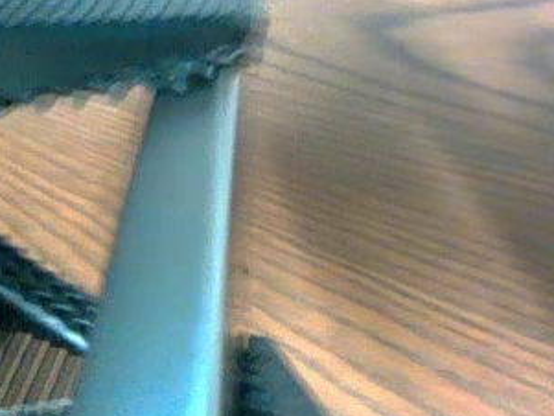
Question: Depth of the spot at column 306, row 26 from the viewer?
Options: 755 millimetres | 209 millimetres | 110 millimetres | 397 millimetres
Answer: 397 millimetres

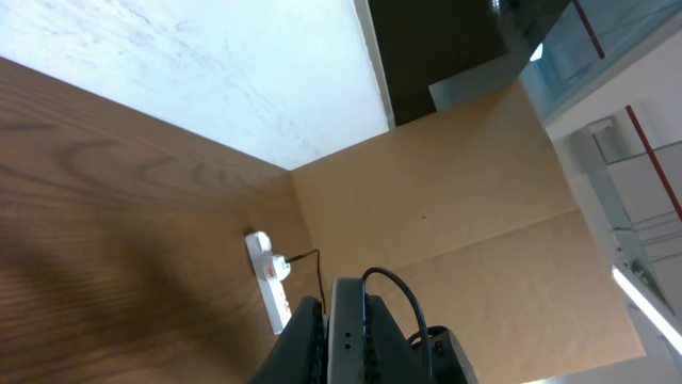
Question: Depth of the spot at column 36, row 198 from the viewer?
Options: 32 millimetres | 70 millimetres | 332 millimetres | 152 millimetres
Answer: 332 millimetres

